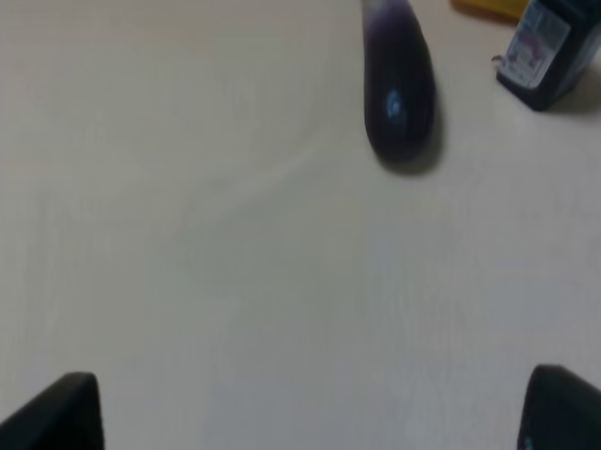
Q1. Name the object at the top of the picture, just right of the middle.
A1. an eggplant

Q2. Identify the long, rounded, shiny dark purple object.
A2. an eggplant

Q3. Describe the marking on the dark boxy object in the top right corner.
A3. a pale, label-like patch

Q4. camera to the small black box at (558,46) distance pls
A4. 347 mm

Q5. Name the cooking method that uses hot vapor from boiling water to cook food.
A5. steaming

